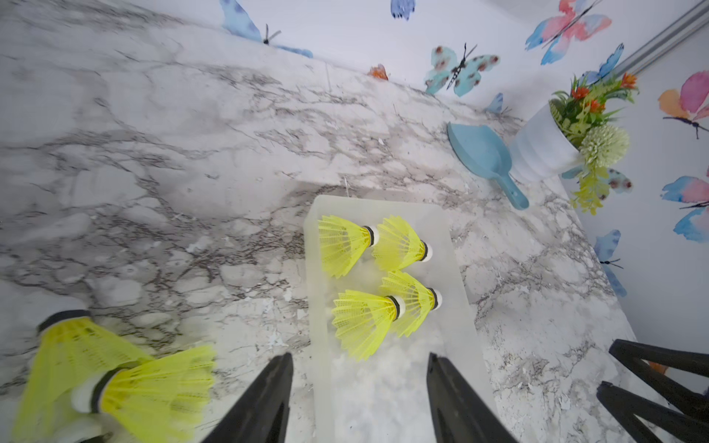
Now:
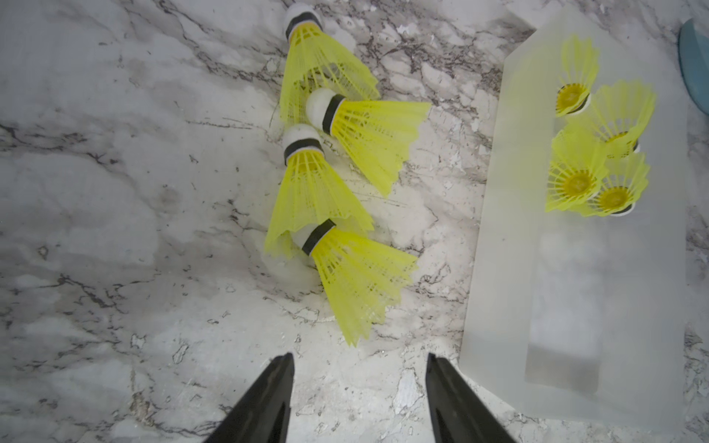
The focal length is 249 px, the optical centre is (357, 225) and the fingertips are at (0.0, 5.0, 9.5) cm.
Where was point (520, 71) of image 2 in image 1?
[310, 240]
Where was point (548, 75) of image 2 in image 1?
[319, 254]
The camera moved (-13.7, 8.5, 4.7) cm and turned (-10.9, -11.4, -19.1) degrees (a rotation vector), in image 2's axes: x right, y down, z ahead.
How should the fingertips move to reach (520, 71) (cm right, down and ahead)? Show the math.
Same point in image 1: (310, 240)
Lens distortion: small
Corrected for the turn = (310, 240) rotated by (10.9, 11.4, 19.1) degrees = (365, 185)
Disparity in x = 365 − 520 = -155 px
Pixels from centre = 365 − 357 = 8 px
Depth = (focal length × move right − pixels from centre × move ahead) / disparity = (249 × (-13.7) − 8 × 4.7) / (-155) = (-3411.3 − 37.6) / (-155) = -3448.9 / (-155) = 22.3 cm
Right of the camera ≈ 14.5 cm
Down from the camera ≈ -12.9 cm
Offset = (right, down, depth) − fingertips = (14.5, -12.9, 22.3) − (0.0, 5.0, 9.5) = (14.5, -17.9, 12.8) cm
Would closing now pinch that exact spot? no
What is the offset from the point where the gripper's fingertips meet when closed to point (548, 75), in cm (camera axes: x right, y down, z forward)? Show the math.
Same point in image 1: (319, 254)
Lens distortion: small
Corrected for the turn = (319, 254) rotated by (10.9, 11.4, 19.1) degrees = (369, 201)
Disparity in x = 369 − 548 = -179 px
Pixels from centre = 369 − 357 = 12 px
Depth = (focal length × move right − pixels from centre × move ahead) / disparity = (249 × (-13.7) − 12 × 4.7) / (-179) = (-3411.3 − 56.4) / (-179) = -3467.7 / (-179) = 19.4 cm
Right of the camera ≈ 14.9 cm
Down from the camera ≈ -11.0 cm
Offset = (right, down, depth) − fingertips = (14.9, -11.0, 19.4) − (0.0, 5.0, 9.5) = (14.9, -16.0, 9.9) cm
Would closing now pinch that exact spot? no
